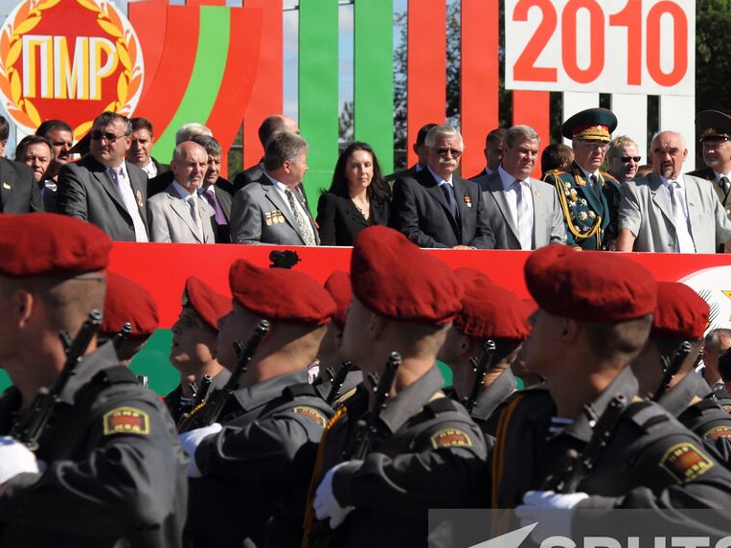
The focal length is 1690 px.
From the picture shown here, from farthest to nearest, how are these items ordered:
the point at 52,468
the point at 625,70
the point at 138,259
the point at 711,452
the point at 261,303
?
the point at 625,70, the point at 138,259, the point at 261,303, the point at 711,452, the point at 52,468

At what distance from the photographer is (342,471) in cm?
465

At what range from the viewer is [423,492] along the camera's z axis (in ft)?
14.9

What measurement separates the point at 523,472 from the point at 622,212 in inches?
271

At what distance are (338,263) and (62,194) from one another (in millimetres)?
1728

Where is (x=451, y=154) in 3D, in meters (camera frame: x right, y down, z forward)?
(0.55, -0.76, 10.79)

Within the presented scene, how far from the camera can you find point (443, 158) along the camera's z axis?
424 inches

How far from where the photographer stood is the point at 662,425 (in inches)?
164

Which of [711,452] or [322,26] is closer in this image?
[711,452]

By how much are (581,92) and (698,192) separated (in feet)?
39.7

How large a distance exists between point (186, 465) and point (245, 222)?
19.4ft

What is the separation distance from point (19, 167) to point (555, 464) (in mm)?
6810

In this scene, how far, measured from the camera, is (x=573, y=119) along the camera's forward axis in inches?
477

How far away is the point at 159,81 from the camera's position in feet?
81.1

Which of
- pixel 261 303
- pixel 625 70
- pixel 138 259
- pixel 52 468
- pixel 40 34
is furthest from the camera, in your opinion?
pixel 625 70

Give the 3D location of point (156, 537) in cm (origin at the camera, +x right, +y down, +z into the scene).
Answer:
(-49, 62, 400)

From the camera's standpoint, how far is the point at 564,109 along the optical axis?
74.4 feet

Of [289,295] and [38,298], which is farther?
[289,295]

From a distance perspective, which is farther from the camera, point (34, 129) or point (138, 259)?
point (34, 129)

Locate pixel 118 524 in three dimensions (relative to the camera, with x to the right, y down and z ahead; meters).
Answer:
(-0.55, 0.56, 3.79)

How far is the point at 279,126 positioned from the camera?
36.7 ft

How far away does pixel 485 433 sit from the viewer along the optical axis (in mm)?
5306

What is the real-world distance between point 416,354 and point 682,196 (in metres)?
6.40
